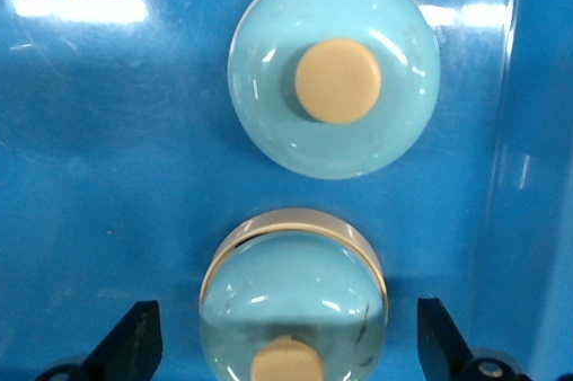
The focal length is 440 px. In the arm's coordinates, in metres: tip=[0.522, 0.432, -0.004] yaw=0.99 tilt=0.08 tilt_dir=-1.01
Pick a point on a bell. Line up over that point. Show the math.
Bell: pixel (292, 298)
Spot straight below the gripper: (288, 307)
Offset right in the picture ≈ 0.005 m
Offset up in the picture ≈ 0.025 m
Picture right, in the arm's axes = (cos(yaw), sin(yaw)) = (cos(0.99), sin(0.99)) = (0.549, 0.836)
Picture up, in the arm's axes = (-sin(yaw), cos(yaw)) = (-0.836, 0.549)
Move = offset right × picture right + offset up × picture up = 0.005 × (0.549, 0.836) + 0.025 × (-0.836, 0.549) = (-0.018, 0.018) m
Goal = tip + move = (0.522, 0.432) + (-0.018, 0.018) = (0.504, 0.450) m
Distance to move = √((-0.018)² + 0.018²) = 0.025 m
Lined up before moving (within 0.02 m)? 0.025 ≥ 0.02, so no
